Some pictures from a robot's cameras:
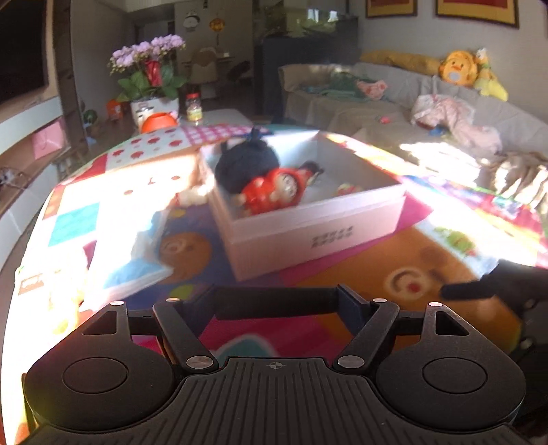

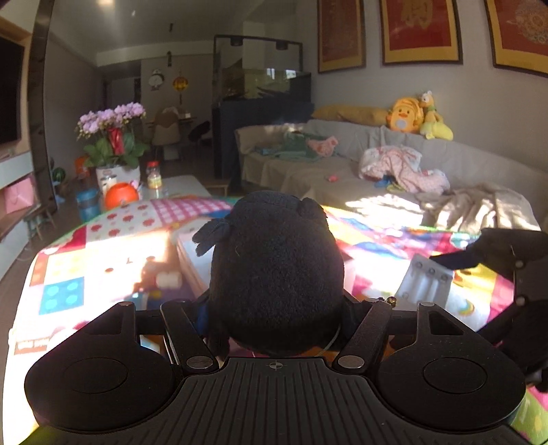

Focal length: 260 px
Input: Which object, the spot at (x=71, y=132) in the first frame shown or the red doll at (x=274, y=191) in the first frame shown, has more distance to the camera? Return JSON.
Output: {"value": "spot at (x=71, y=132) in the first frame shown"}
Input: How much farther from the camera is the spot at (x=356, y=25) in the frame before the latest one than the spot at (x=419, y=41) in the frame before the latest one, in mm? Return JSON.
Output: {"value_mm": 550}
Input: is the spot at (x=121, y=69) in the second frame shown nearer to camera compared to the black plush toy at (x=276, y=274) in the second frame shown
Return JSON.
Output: {"value": false}
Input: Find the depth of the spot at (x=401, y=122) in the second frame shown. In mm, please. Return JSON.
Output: {"value_mm": 1415}
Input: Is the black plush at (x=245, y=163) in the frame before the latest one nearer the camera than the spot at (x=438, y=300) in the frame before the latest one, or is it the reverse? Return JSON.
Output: {"value": "spot at (x=438, y=300) in the frame before the latest one"}
